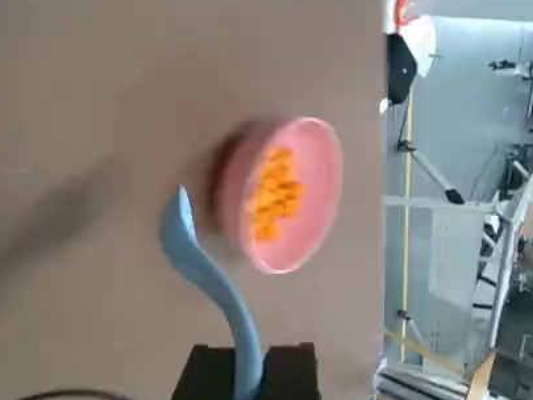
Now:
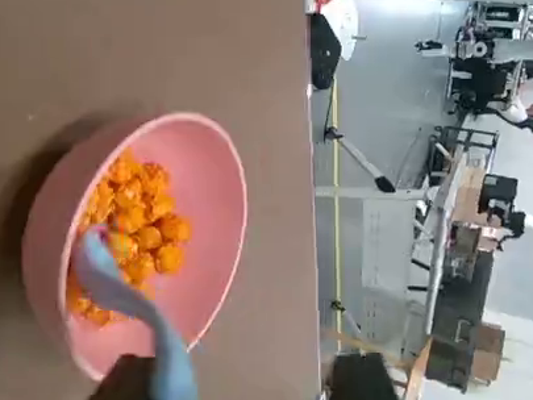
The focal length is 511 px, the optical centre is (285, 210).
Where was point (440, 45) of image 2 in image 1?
[513, 65]
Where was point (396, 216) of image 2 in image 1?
[464, 228]
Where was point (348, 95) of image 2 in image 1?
[423, 110]
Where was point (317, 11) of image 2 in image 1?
[396, 32]
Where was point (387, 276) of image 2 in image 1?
[453, 289]
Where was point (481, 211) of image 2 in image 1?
out of view
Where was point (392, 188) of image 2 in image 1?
[462, 200]
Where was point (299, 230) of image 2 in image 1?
[371, 213]
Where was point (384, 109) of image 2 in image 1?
[460, 125]
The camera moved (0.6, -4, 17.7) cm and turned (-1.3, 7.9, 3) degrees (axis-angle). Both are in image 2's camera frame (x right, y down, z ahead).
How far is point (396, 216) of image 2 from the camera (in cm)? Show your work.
In image 1: (464, 228)
Lens distortion: small
Without the rotation = (464, 228) rotated by (1.3, -7.9, -3) degrees = (388, 209)
Parallax in x = 388 - 396 = -8 px, too small to triangulate
Estimated depth ≈ 251.5 cm
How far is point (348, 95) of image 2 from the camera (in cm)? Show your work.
In image 1: (423, 110)
Lens distortion: small
Without the rotation = (423, 110) rotated by (1.3, -7.9, -3) degrees = (345, 96)
Parallax in x = 345 - 348 = -3 px, too small to triangulate
Estimated depth ≈ 311.6 cm
